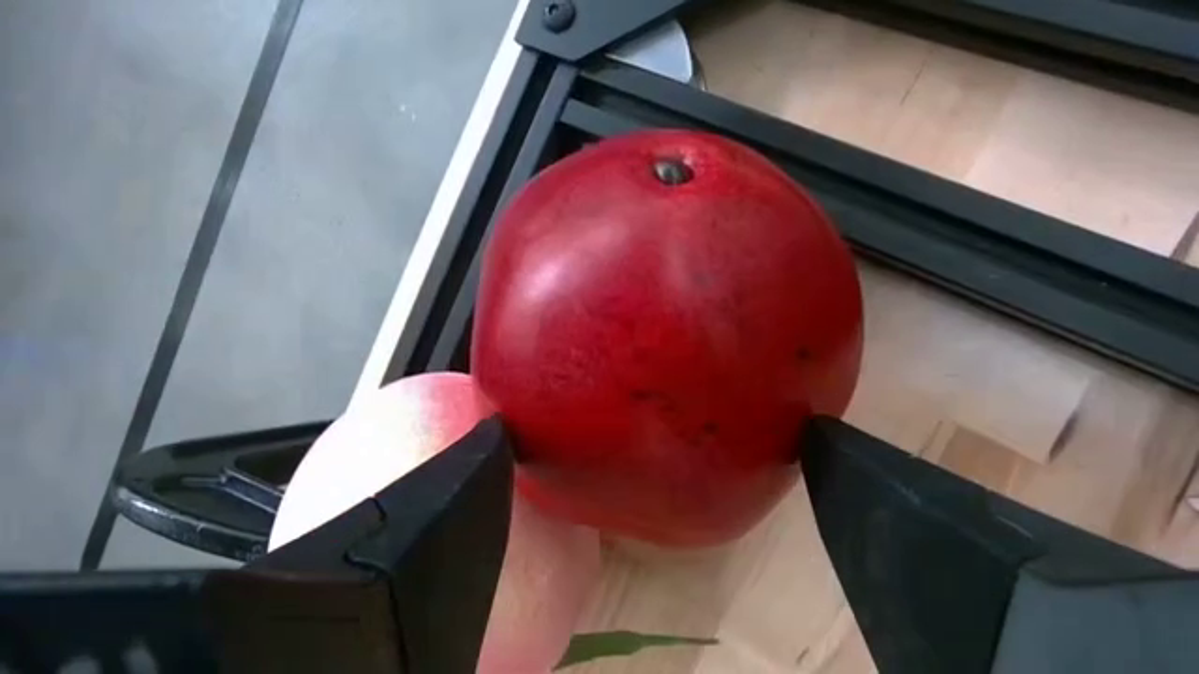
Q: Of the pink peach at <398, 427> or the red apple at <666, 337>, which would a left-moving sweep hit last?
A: the pink peach
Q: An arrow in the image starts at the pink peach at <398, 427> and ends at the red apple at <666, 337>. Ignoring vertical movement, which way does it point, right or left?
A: right
